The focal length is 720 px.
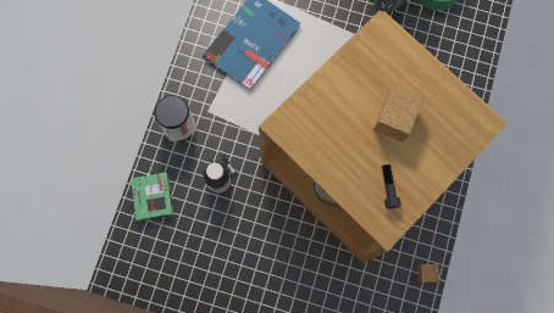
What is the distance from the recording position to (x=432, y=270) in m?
1.372

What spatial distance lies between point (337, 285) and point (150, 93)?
1.171 meters

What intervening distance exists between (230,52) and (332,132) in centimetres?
41.2

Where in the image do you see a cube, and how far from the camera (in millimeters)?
(428,273), 1371 millimeters

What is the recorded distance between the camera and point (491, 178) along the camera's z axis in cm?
229.3

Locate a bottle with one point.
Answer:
[217, 178]

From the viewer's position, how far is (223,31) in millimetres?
1481

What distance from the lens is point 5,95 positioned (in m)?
2.332

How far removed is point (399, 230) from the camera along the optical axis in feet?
3.660

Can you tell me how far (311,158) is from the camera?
113.8 centimetres

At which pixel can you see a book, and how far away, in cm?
[251,40], 147.7 cm

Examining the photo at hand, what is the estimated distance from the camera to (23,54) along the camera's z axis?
2.361 metres

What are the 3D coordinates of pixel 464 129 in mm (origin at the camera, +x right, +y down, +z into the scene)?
(302, -43, 1150)

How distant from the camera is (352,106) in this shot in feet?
3.792

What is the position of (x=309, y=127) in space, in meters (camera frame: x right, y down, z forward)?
(0.052, -0.047, 1.148)
